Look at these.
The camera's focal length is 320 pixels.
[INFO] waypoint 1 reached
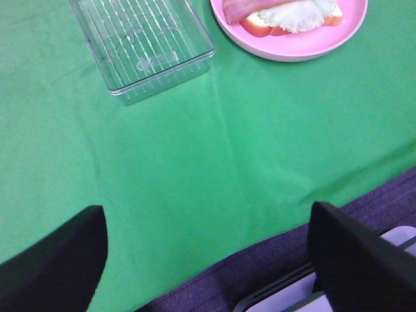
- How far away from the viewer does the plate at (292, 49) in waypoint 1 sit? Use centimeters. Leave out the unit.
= 42.8
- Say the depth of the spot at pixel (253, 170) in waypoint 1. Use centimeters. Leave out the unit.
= 38.0
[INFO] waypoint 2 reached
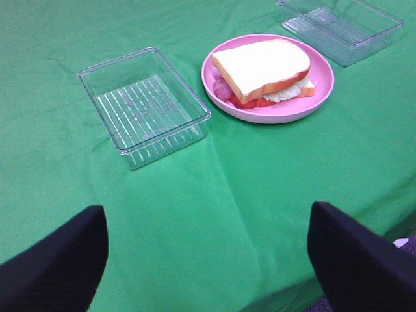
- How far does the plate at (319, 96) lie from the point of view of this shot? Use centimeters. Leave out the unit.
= 50.6
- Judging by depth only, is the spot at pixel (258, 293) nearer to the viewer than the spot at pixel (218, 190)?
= Yes
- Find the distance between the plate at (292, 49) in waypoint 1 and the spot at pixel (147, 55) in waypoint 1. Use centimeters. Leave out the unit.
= 19.3
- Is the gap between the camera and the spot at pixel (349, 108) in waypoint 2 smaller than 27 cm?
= No
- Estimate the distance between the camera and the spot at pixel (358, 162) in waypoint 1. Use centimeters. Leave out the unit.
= 38.9
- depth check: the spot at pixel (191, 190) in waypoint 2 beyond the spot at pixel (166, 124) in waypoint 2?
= No
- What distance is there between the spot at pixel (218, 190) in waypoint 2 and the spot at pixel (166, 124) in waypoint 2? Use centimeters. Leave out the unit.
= 13.9
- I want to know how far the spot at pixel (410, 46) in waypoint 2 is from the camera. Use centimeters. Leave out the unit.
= 61.4
